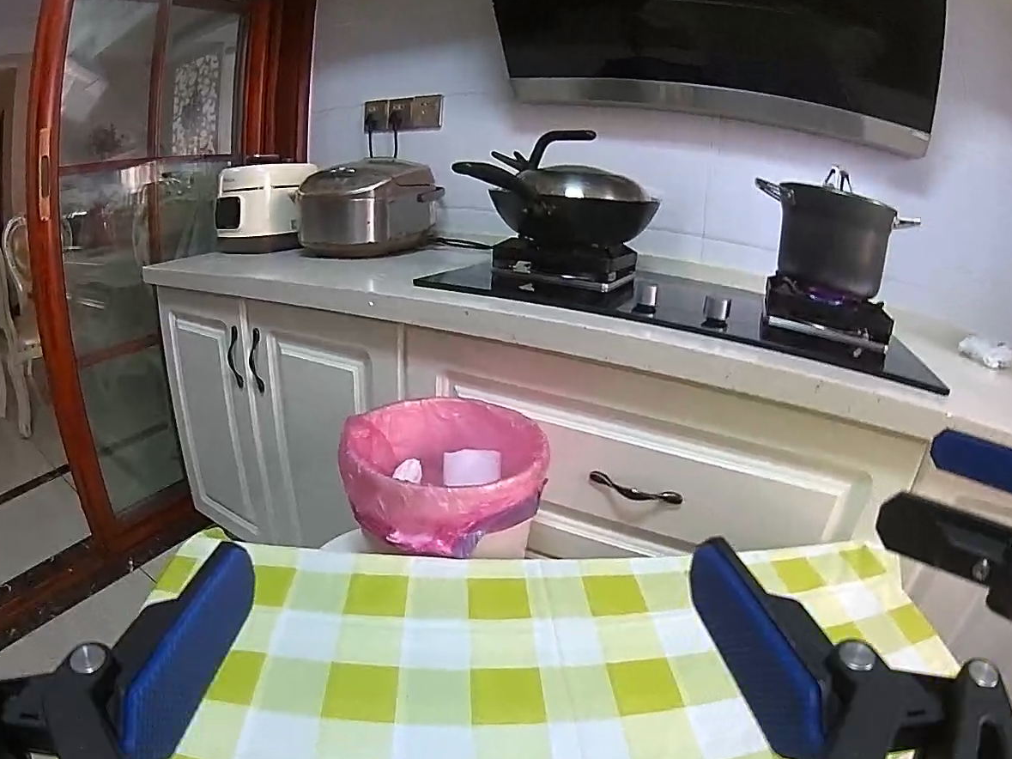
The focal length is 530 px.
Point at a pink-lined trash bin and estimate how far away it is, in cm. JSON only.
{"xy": [472, 520], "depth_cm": 53.1}
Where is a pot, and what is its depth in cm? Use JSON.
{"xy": [834, 233], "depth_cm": 62.0}
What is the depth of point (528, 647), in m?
0.415
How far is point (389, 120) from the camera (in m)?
1.305
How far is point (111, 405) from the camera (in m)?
1.232
